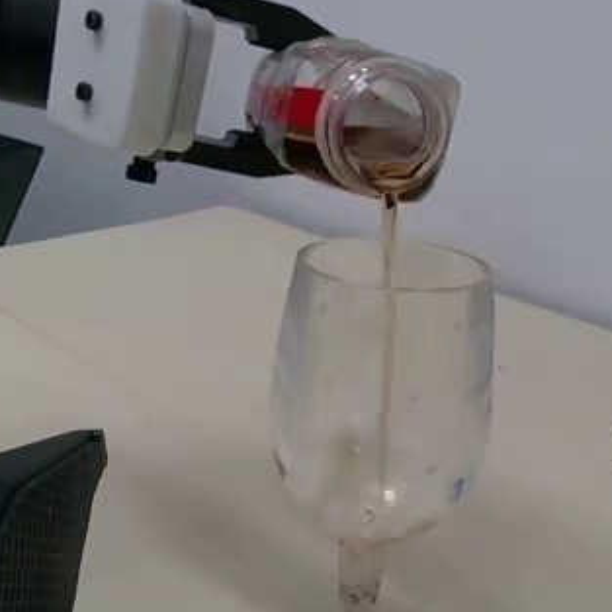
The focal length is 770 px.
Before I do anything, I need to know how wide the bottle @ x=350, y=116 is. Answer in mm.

Maybe 40 mm.

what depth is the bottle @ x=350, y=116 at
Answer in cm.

Close to 21.9 cm.

